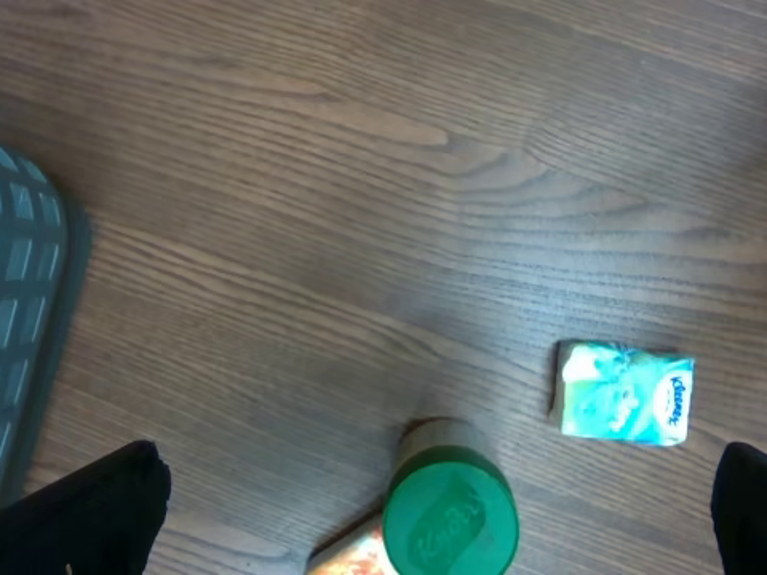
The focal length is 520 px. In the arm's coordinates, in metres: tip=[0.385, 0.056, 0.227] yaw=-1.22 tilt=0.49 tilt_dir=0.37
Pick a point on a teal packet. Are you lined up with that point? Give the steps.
Teal packet: at (625, 385)
Spot straight below the gripper: (421, 354)
Offset right in the image ~ 0.116 m
Offset up in the image ~ -0.015 m
Image right, in the arm's axes = (cos(yaw), sin(yaw)) = (cos(-1.22), sin(-1.22)) = (0.344, -0.939)
Image up, in the arm's axes = (-sin(yaw), cos(yaw)) = (0.939, 0.344)
Move = offset right * image right + offset up * image up = 0.116 * (0.344, -0.939) + (-0.015) * (0.939, 0.344) = (0.026, -0.114) m
Target = tip + move = (0.385, 0.056) + (0.026, -0.114) = (0.411, -0.058) m
Length of the move = sqrt(0.026**2 + (-0.114)**2) = 0.117 m
Lined up (within 0.02 m)? 0.117 >= 0.02, so no
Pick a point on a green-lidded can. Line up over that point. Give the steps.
Green-lidded can: at (451, 521)
Spot straight below the gripper: (421, 354)
Offset right in the image ~ 0.014 m
Offset up in the image ~ -0.069 m
Image right, in the arm's axes = (cos(yaw), sin(yaw)) = (cos(-1.22), sin(-1.22)) = (0.344, -0.939)
Image up, in the arm's axes = (-sin(yaw), cos(yaw)) = (0.939, 0.344)
Move = offset right * image right + offset up * image up = 0.014 * (0.344, -0.939) + (-0.069) * (0.939, 0.344) = (-0.060, -0.037) m
Target = tip + move = (0.385, 0.056) + (-0.060, -0.037) = (0.325, 0.019) m
Length of the move = sqrt((-0.060)**2 + (-0.037)**2) = 0.070 m
Lined up already (within 0.02 m)? 0.070 >= 0.02, so no
